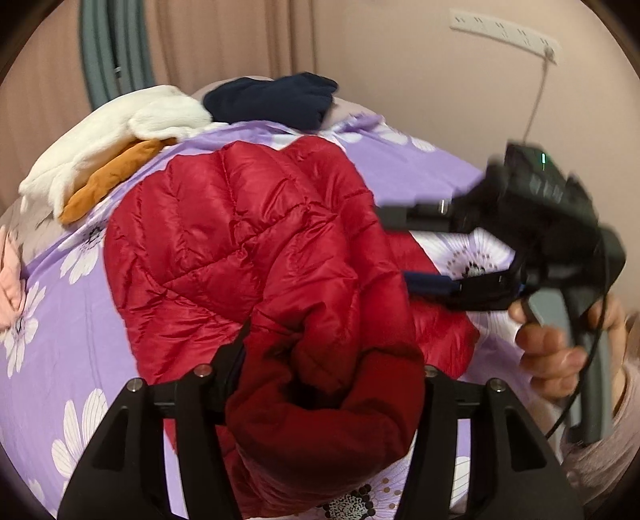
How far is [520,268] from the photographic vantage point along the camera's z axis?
0.366 feet

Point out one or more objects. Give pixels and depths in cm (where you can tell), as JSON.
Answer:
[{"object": "dark navy garment", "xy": [276, 100], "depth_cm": 47.5}, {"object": "orange garment", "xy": [108, 180]}, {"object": "red quilted puffer jacket", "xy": [248, 240]}, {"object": "white fleece garment", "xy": [120, 136]}, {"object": "purple flowered bedsheet", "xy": [60, 320]}]

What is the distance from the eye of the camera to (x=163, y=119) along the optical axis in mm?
412

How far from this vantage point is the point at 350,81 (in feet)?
3.405

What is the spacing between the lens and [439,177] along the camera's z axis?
0.423 metres

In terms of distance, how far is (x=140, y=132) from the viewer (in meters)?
0.381

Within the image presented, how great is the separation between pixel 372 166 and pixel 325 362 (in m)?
0.439

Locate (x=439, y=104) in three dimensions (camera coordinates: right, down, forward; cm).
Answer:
(46.9, -62.1, 73.9)

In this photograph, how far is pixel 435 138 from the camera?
850mm

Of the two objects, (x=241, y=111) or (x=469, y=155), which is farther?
(x=469, y=155)

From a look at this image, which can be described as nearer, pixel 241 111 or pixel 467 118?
pixel 241 111

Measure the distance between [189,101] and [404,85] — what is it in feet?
2.813

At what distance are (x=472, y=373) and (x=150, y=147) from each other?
663mm

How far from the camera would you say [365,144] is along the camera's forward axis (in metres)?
0.512

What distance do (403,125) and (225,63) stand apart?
0.951 m

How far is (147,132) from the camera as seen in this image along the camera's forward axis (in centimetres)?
39.0

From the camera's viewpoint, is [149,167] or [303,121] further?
[303,121]

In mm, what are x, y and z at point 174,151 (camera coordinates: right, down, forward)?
(-315, -237, 420)
